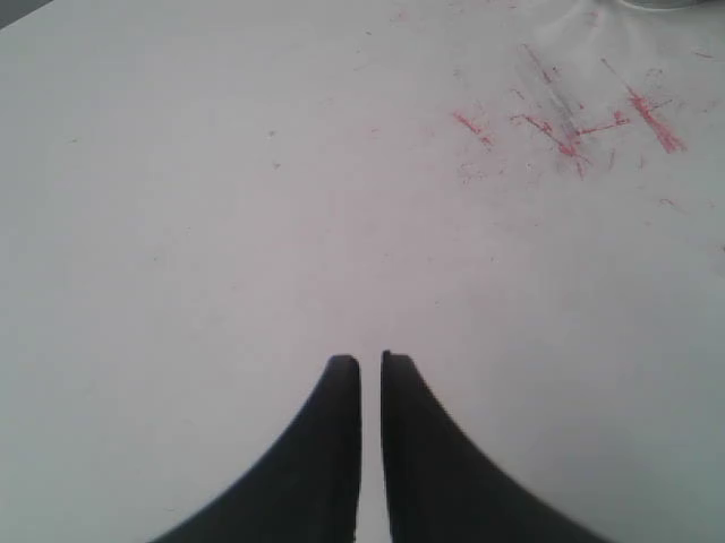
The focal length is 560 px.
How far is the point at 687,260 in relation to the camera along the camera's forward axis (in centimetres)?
29.4

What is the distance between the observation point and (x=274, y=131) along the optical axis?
0.407m

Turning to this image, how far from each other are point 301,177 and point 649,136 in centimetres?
21.8

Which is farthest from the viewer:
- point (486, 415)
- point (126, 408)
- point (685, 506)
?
point (126, 408)

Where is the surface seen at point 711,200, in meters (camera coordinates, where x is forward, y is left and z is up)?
(0.309, -0.192, 0.025)

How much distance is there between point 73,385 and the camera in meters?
0.342

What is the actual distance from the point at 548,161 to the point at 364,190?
0.380 ft

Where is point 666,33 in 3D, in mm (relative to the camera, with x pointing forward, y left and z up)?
(368, -200, 139)

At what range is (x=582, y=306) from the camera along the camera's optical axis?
0.295 meters

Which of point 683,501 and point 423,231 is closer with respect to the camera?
point 683,501

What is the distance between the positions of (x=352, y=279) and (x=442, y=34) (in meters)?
0.204

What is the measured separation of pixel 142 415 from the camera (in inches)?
12.57

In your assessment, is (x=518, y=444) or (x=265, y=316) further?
(x=265, y=316)

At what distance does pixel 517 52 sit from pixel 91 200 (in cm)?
32.4

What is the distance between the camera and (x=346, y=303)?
32.7cm

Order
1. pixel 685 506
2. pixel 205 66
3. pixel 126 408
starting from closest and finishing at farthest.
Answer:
pixel 685 506 < pixel 126 408 < pixel 205 66

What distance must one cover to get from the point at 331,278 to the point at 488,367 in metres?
0.106

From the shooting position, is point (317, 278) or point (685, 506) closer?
point (685, 506)

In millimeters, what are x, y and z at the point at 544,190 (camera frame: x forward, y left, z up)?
(334, -110, 33)

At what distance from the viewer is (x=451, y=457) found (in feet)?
0.244

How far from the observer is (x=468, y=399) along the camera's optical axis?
0.923 feet

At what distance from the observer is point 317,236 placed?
1.165 ft

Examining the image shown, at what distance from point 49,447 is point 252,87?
0.917 ft
